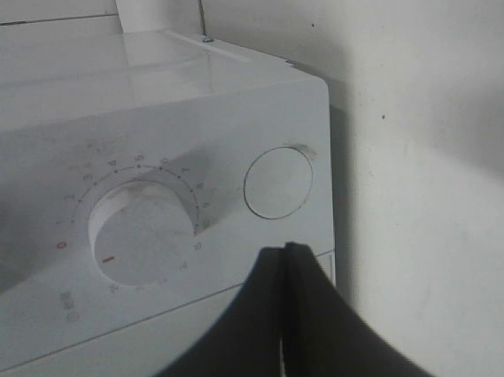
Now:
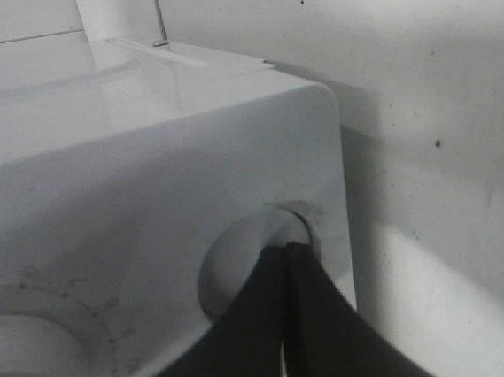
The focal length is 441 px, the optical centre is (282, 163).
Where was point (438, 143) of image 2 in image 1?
[383, 117]
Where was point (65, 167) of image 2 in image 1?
[186, 110]
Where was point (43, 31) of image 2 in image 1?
[82, 14]
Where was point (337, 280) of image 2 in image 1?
[321, 197]
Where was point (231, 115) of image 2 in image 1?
[269, 91]
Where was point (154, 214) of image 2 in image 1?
[225, 141]
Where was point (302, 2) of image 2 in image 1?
[313, 25]
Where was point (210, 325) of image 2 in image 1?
[247, 209]
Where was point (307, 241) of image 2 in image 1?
[305, 169]
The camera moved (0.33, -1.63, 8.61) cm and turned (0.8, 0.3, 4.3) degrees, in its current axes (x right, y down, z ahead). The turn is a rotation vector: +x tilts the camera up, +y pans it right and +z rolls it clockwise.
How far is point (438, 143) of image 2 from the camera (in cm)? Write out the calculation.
In image 1: (383, 117)
Lens distortion: small
Corrected for the turn = (383, 117) rotated by (-0.8, -0.3, -4.3) degrees = (377, 116)
Disparity in x = 377 − 438 = -61 px
Pixels from centre = 377 − 282 = 95 px
Depth = (focal length × move right − pixels from centre × move ahead) ÷ disparity = (441 × 0.33 − 95 × 8.61) ÷ (-61) = (145.53 − 817.95) ÷ (-61) = -672.42 ÷ (-61) = 11.0 cm
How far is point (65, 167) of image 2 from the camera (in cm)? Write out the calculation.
In image 1: (186, 110)
Lens distortion: small
Corrected for the turn = (186, 110) rotated by (-0.8, -0.3, -4.3) degrees = (180, 124)
Disparity in x = 180 − 65 = 115 px
Pixels from centre = 180 − 282 = -102 px
Depth = (focal length × move right − pixels from centre × move ahead) ÷ disparity = (441 × 0.33 − (-102) × 8.61) ÷ 115 = (145.53 − (-878.22)) ÷ 115 = 1023.75 ÷ 115 = 8.9 cm
